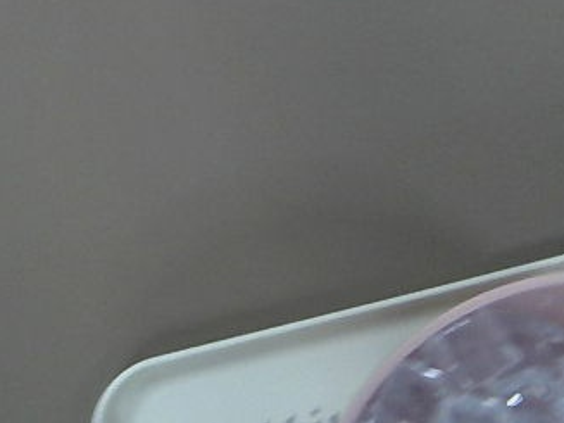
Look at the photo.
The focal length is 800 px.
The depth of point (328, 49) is 365 millimeters.
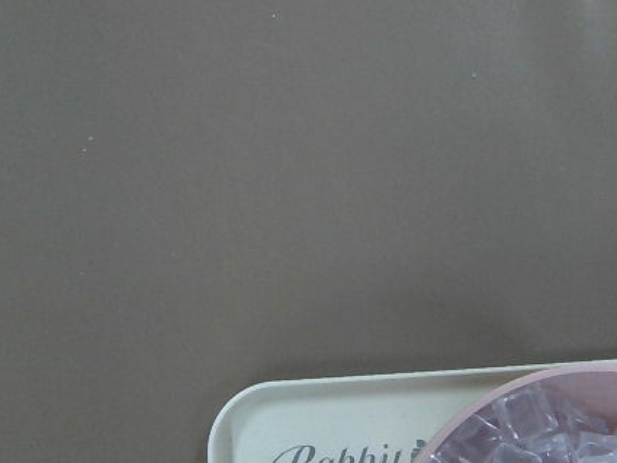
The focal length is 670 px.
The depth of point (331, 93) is 399 millimeters.
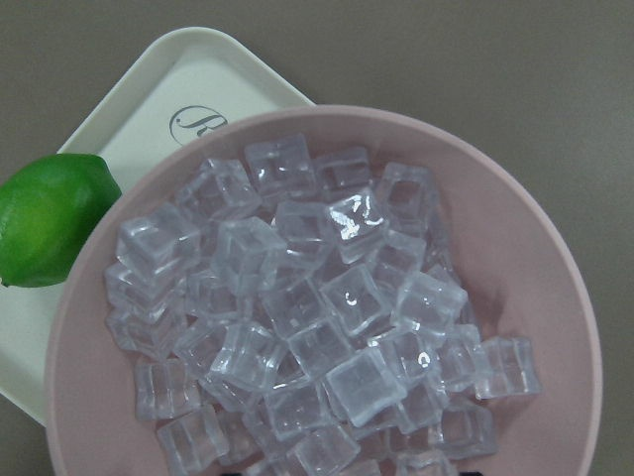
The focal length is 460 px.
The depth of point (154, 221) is 169 millimeters.
